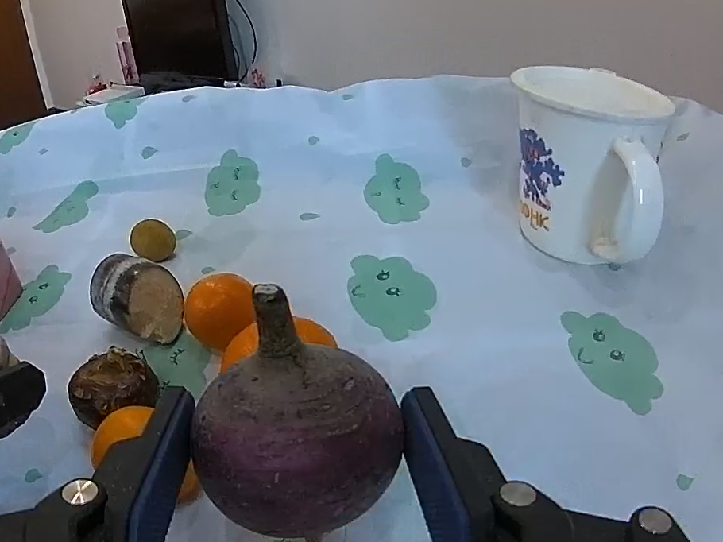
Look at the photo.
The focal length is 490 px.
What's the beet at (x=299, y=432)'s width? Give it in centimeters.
4.7 centimeters
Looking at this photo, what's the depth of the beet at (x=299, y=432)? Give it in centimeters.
9.7 centimeters
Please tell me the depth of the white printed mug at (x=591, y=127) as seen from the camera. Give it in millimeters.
197 millimeters
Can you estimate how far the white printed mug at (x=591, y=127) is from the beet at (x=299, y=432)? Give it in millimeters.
202 millimeters
